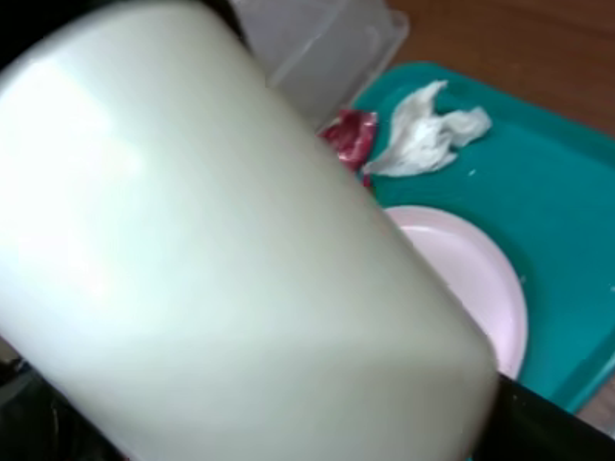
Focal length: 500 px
Please identify which of the spot at pixel [472, 147] and the cup at [205, 233] is nearest the camera.
The cup at [205, 233] is closest.
How far does the camera sit from the spot at pixel [141, 333]?
Depth: 6.7 cm.
What distance is the crumpled tissue at [427, 125] from the camera at?
About 43.2 cm.
